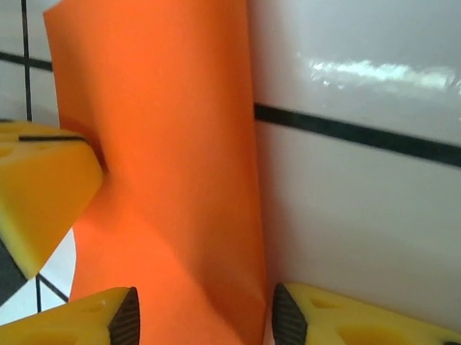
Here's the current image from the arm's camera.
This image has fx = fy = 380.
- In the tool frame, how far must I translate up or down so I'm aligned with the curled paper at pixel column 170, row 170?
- Up: 2.8 cm.
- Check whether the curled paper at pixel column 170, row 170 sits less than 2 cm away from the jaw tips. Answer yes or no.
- No.
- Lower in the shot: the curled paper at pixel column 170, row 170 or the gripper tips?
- The gripper tips.
